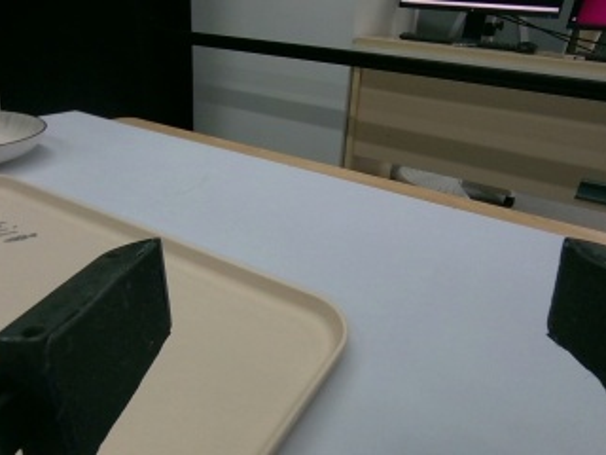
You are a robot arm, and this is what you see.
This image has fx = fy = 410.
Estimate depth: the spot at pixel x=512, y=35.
Measured from the camera, the spot at pixel x=512, y=35 is 159.2 centimetres away.
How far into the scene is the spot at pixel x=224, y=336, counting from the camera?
Looking through the camera, the spot at pixel x=224, y=336 is about 22.9 centimetres away.
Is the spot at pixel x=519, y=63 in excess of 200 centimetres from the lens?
Nope
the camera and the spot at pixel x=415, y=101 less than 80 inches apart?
Yep
